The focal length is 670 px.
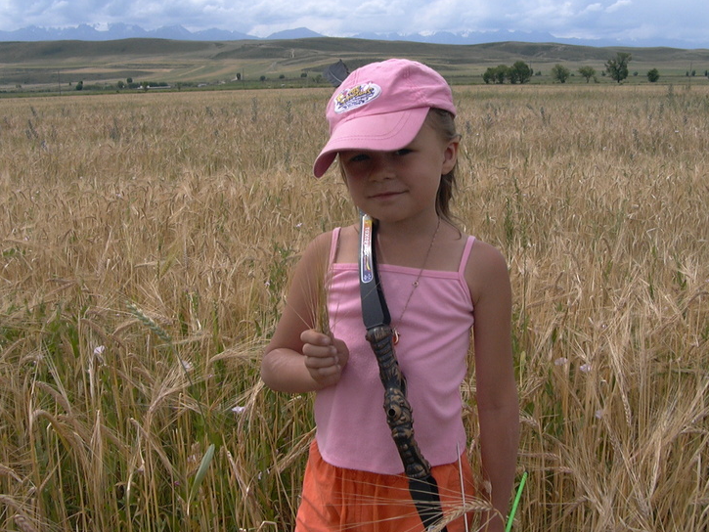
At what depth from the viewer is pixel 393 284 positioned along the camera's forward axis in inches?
49.2

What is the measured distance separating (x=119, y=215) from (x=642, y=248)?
294cm

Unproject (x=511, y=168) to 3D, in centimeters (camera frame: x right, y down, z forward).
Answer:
(133, -82, 571)

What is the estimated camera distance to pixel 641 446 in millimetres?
1486

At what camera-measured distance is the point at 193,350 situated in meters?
2.11

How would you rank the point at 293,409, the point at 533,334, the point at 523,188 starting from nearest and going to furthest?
the point at 293,409
the point at 533,334
the point at 523,188

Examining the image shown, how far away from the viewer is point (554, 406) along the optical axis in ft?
6.02

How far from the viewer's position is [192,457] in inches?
60.4

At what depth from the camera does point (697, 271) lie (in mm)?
2447

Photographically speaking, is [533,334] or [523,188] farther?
[523,188]

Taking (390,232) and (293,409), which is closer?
(390,232)

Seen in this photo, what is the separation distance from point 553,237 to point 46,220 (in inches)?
111

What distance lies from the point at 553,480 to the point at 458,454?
604 millimetres

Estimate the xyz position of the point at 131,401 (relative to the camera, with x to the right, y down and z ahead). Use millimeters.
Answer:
(-622, 378, 1854)

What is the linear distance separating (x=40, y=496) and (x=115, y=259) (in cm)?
149

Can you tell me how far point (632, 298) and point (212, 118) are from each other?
13.0m

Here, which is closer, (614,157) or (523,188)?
(523,188)

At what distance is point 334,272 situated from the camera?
1293 millimetres

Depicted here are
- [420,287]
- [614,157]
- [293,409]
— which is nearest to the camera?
[420,287]

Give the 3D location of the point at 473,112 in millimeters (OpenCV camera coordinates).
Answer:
(2489, -3194, 14088)

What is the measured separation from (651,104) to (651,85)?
3214 cm

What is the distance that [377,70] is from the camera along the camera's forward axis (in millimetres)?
1279

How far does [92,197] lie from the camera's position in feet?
15.0
